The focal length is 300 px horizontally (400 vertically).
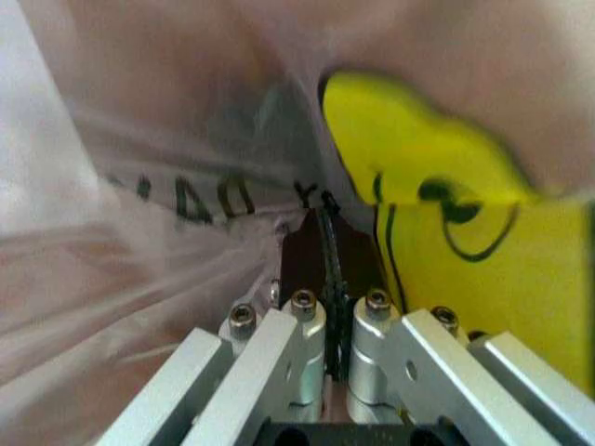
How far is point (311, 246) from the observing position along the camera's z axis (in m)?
0.12

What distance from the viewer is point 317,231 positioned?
13.0 centimetres
